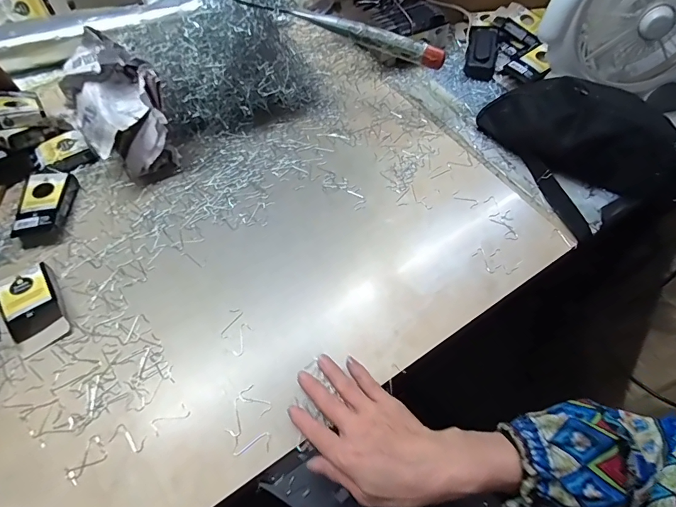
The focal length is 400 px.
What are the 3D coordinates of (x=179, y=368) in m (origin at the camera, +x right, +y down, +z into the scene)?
(-0.165, 0.122, 0.439)

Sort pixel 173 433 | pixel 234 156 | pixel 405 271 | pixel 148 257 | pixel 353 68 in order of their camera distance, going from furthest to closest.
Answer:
pixel 353 68 > pixel 234 156 > pixel 148 257 > pixel 405 271 > pixel 173 433

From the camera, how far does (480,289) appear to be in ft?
1.466

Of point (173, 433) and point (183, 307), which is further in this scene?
point (183, 307)

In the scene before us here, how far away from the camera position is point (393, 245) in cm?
49.1

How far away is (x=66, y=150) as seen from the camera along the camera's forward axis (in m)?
0.609

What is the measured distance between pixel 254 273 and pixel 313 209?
11.6 cm

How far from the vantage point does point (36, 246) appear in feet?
1.819

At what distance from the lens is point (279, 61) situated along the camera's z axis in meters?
0.582

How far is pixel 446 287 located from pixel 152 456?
34.3cm

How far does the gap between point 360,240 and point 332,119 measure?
23.1 cm

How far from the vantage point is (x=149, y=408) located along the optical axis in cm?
42.1

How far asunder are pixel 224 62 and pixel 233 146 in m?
0.113

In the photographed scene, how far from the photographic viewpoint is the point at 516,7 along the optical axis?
689 mm

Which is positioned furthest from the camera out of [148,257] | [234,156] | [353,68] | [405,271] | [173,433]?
[353,68]

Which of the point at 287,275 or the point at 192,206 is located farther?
the point at 192,206

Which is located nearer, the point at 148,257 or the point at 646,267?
the point at 148,257

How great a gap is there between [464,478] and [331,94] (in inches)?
22.59

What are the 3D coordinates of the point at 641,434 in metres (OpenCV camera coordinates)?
(0.261, 0.156, 0.315)

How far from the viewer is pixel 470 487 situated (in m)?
0.304

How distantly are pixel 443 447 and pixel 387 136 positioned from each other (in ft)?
1.426

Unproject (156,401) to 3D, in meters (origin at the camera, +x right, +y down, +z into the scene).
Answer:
(-0.181, 0.149, 0.424)

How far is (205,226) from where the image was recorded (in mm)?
537
